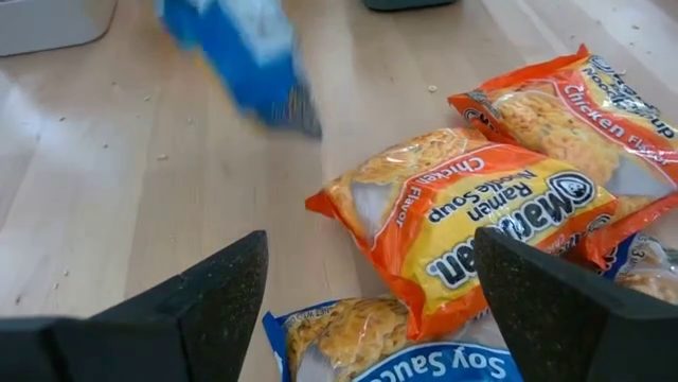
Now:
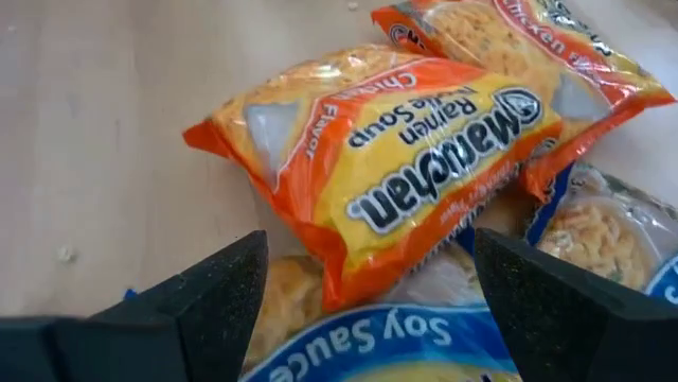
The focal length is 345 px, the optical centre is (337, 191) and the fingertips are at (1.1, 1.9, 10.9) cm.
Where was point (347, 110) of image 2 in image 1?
[428, 192]
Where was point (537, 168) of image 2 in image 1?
[597, 238]
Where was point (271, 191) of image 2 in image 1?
[370, 249]
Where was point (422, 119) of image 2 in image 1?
[486, 200]
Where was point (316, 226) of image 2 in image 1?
[403, 278]
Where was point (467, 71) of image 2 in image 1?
[528, 156]
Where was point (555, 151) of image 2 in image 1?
[614, 224]
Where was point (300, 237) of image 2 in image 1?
[390, 285]
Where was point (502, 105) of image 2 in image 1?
[555, 188]
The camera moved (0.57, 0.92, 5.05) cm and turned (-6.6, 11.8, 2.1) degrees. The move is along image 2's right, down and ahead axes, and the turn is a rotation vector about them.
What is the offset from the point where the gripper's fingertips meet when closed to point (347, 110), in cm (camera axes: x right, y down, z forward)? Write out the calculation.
Match in image 1: (428, 192)
Lens distortion: small
With the camera's turn undone = (428, 192) rotated by (6.6, -11.8, -2.1) degrees = (354, 151)
Disparity in y = 151 − 110 = 41 px
Pixels from centre = 151 − 191 = -40 px
Depth = (focal length × move down − pixels from centre × move ahead) ÷ disparity = (345 × 0.92 − (-40) × 5.05) ÷ 41 = (317.4 − (-202)) ÷ 41 = 519.4 ÷ 41 = 12.7 cm
Right of the camera = (x − centre x) × depth ÷ focal length = (347 − 337) × 12.7 ÷ 345 = 0.4 cm
Down from the camera = (y − centre y) × depth ÷ focal length = (110 − 191) × 12.7 ÷ 345 = -3.0 cm
From the fingertips = (right, down, depth) − fingertips = (0.4, -3.0, 12.7) − (1.1, 1.9, 10.9) = (-0.7, -4.9, 1.8) cm
Between the fingers? no
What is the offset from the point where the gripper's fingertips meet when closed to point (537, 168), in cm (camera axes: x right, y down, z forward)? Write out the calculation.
Match in image 1: (597, 238)
Lens distortion: small
With the camera's turn undone = (597, 238) rotated by (6.6, -11.8, -2.1) degrees = (499, 188)
Disparity in x = 499 − 537 = -38 px
Pixels from centre = 499 − 337 = 162 px
Depth = (focal length × move right − pixels from centre × move ahead) ÷ disparity = (345 × 0.57 − 162 × 5.05) ÷ (-38) = (196.65 − 818.1) ÷ (-38) = -621.45 ÷ (-38) = 16.4 cm
Right of the camera = (x − centre x) × depth ÷ focal length = (537 − 337) × 16.4 ÷ 345 = 9.5 cm
Down from the camera = (y − centre y) × depth ÷ focal length = (168 − 191) × 16.4 ÷ 345 = -1.1 cm
From the fingertips = (right, down, depth) − fingertips = (9.5, -1.1, 16.4) − (1.1, 1.9, 10.9) = (8.4, -3.0, 5.5) cm
Between the fingers? no
